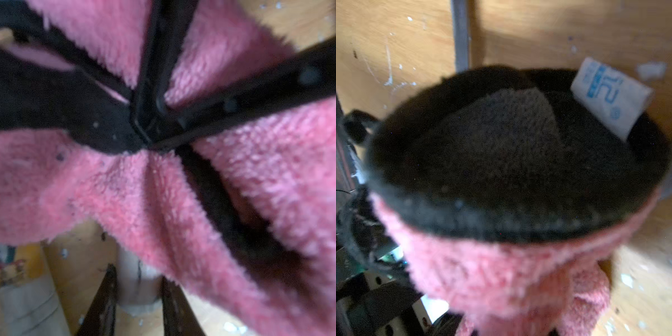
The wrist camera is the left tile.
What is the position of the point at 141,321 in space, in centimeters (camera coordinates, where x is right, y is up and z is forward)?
(-1.5, -8.1, 10.3)

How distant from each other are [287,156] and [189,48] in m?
0.04

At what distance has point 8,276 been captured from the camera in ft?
0.23

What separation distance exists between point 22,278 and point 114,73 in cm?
9.0

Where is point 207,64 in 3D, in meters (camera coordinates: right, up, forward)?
(0.010, 0.027, 0.055)

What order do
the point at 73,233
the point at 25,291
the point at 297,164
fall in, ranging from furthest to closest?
the point at 73,233 > the point at 25,291 > the point at 297,164

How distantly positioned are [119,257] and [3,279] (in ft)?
0.17

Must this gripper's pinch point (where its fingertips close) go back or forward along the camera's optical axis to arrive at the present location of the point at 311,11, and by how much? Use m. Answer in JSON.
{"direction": "forward", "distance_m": 0.048}

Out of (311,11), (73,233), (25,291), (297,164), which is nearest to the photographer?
(297,164)

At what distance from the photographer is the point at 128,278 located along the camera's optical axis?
0.264 ft

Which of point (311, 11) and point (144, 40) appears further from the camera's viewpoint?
point (311, 11)

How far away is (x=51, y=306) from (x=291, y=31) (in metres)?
0.20

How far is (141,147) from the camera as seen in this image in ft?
0.23

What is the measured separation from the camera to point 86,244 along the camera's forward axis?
0.327 ft

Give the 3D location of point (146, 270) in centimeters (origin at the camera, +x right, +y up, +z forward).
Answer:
(-1.0, -4.2, 8.1)

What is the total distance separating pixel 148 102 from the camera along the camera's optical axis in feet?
0.21

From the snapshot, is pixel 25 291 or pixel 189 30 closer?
pixel 189 30

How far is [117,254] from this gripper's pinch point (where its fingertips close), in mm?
19

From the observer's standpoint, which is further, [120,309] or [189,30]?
[120,309]

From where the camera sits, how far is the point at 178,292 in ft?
0.25

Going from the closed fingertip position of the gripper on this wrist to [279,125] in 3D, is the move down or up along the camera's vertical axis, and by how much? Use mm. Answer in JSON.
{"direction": "up", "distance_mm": 61}

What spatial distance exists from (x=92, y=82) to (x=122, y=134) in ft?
0.06

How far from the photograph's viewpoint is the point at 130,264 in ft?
0.26

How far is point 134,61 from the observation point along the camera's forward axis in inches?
2.34

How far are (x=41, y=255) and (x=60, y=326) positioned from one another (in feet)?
0.10

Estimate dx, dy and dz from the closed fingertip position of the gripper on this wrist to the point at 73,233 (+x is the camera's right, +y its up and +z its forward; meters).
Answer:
(-0.037, 0.017, 0.005)

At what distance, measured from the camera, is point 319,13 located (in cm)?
14.2
